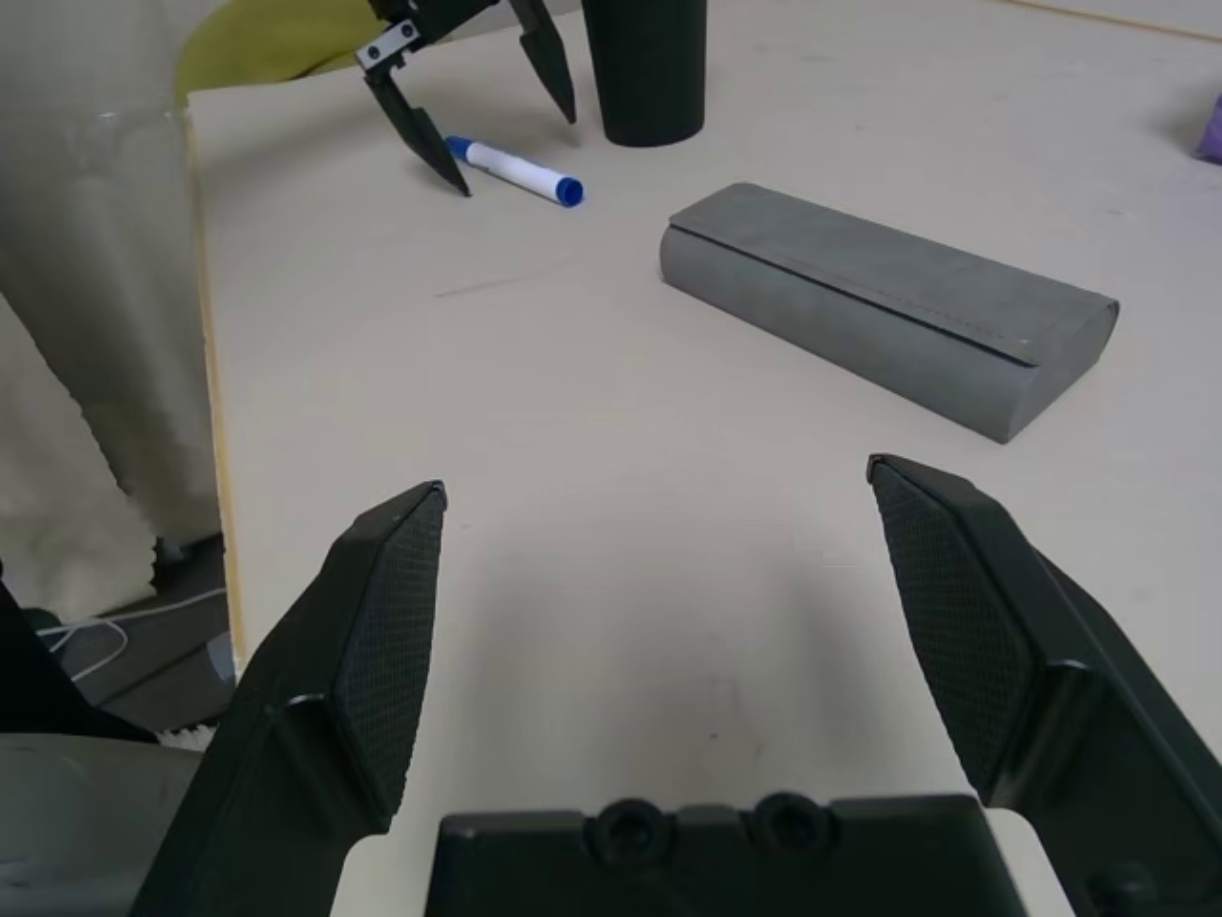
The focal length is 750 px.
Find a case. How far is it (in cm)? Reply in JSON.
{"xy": [888, 306], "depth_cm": 25.2}
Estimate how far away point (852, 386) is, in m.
0.27
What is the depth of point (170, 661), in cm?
114.2
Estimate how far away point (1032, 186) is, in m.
0.35
